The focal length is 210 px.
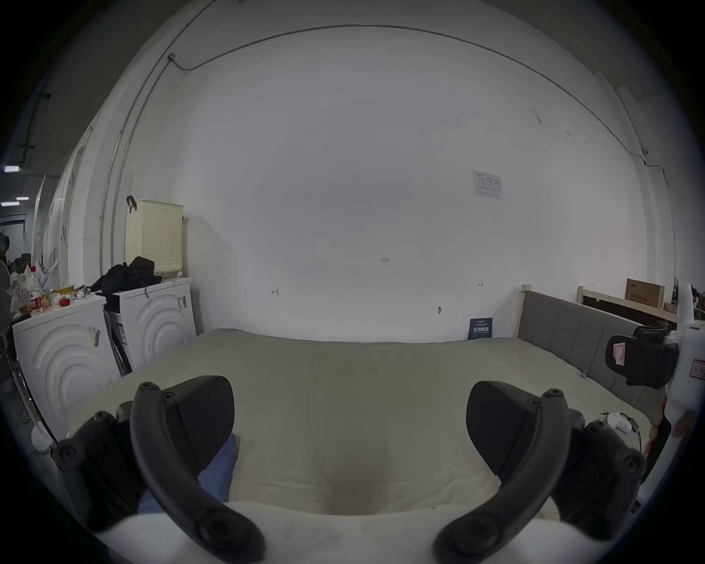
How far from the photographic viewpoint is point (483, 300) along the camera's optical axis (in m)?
1.13

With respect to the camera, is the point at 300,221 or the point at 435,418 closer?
the point at 435,418

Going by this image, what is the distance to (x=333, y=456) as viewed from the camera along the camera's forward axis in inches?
15.25

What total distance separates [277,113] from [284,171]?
47.2 cm

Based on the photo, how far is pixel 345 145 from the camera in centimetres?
104.0

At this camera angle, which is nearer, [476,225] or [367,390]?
[367,390]

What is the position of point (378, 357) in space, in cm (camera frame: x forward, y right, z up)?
(93.8, 11.8, -35.3)

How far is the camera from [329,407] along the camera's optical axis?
0.58m

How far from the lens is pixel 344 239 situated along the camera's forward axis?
111.8 centimetres

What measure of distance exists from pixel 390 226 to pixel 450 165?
1.807 ft

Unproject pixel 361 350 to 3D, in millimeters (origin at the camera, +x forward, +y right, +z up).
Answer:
(1016, 45, -343)

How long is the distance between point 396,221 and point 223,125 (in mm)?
1428

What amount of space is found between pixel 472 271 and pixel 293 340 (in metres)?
1.12

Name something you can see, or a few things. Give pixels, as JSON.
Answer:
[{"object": "cream basket", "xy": [155, 236]}]

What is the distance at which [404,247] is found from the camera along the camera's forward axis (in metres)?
1.11

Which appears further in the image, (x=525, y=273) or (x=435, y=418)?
(x=525, y=273)

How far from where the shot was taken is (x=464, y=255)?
3.619ft

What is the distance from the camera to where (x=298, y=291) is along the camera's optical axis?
116.8 cm
